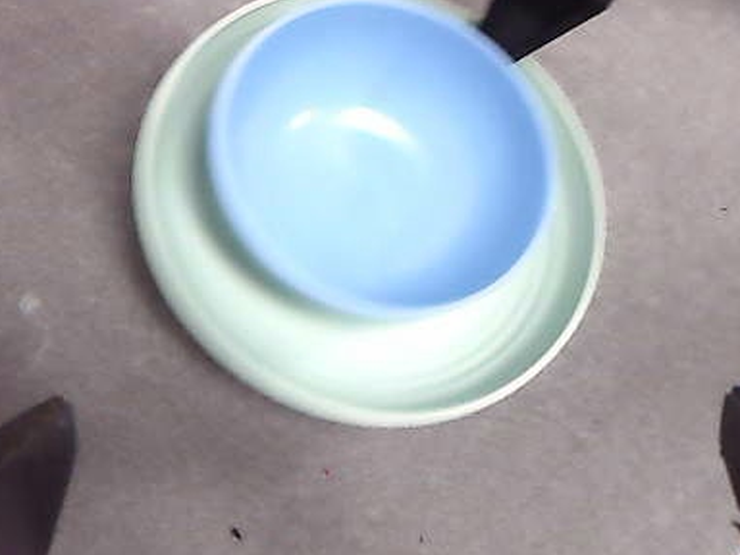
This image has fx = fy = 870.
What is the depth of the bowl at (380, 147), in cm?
37.9
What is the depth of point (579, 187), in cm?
42.8
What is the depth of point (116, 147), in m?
0.438
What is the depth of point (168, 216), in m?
0.366
